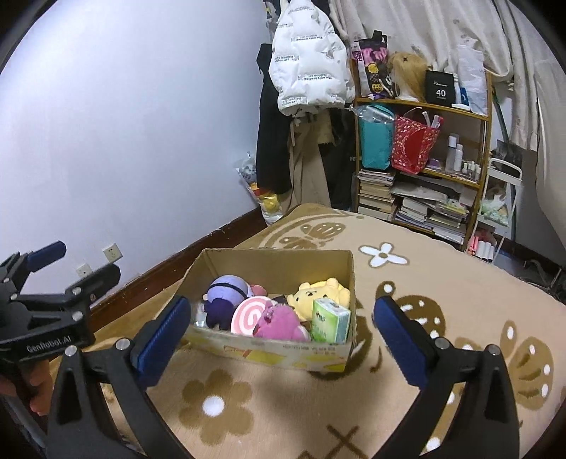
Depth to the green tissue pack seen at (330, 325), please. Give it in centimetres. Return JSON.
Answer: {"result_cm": 23.9}
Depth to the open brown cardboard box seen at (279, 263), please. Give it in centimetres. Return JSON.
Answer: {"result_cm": 34.0}
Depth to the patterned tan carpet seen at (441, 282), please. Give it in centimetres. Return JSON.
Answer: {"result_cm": 34.4}
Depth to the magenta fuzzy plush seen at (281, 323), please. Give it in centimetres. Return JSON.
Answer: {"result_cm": 21.8}
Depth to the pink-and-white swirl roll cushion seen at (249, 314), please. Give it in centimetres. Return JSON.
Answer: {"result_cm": 28.0}
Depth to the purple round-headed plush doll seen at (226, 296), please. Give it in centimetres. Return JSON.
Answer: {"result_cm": 32.5}
